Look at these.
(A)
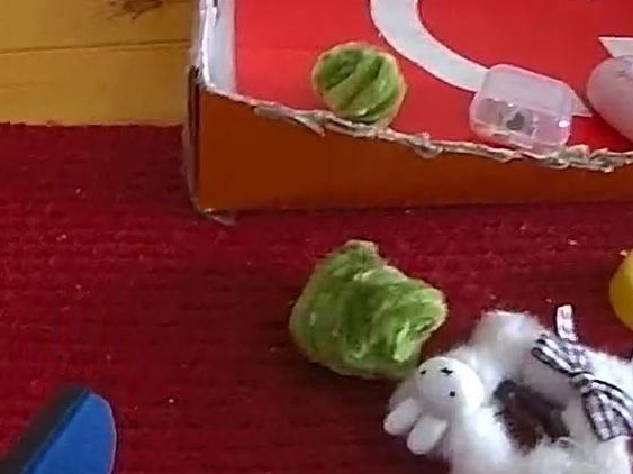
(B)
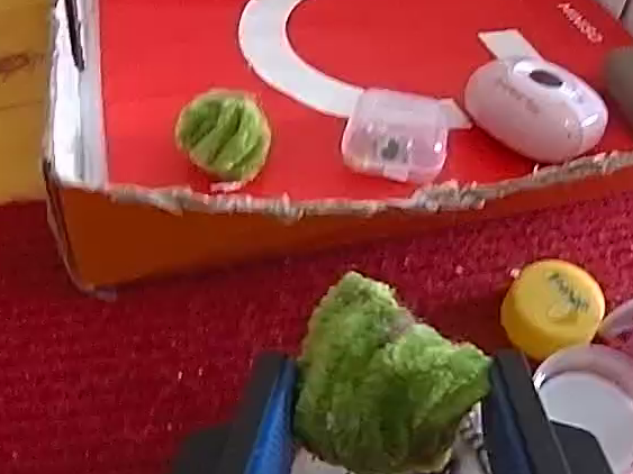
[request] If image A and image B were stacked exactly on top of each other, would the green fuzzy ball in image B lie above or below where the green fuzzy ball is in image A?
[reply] above
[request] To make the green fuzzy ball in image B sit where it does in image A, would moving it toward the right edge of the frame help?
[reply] yes
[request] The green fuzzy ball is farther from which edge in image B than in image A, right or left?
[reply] right
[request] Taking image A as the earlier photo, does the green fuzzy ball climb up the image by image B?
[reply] yes
